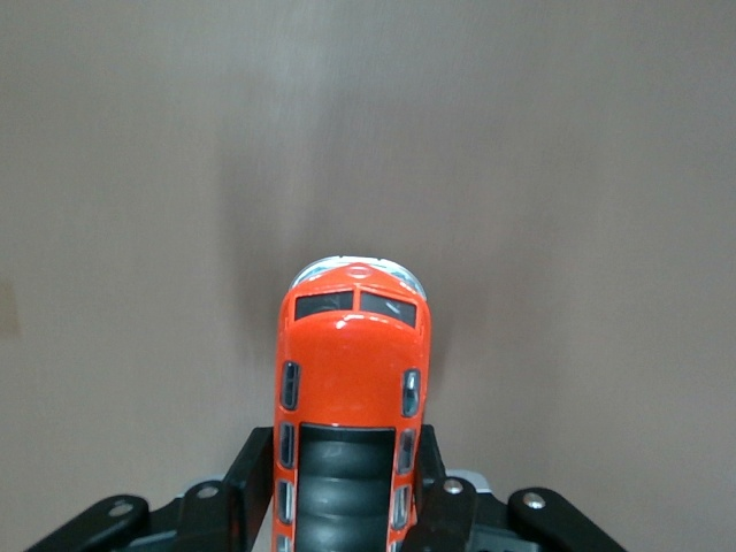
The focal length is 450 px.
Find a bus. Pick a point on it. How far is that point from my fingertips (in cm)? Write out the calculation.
Where the fingertips would meet: at (343, 449), depth ≈ 16.4 cm
Bus: at (353, 316), depth ≈ 12.0 cm
Ahead = object depth - fingertip depth = 12.0 - 16.4 = -4.4 cm
Right of the fingertips ≈ 0.5 cm
Down from the fingertips ≈ -5.3 cm
Total distance = √(ahead² + right² + down²) = √((-4.4)² + 0.5² + (-5.3)²) = 6.9 cm
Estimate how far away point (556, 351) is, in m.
0.172
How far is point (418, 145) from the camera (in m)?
0.159
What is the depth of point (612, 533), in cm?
18.4
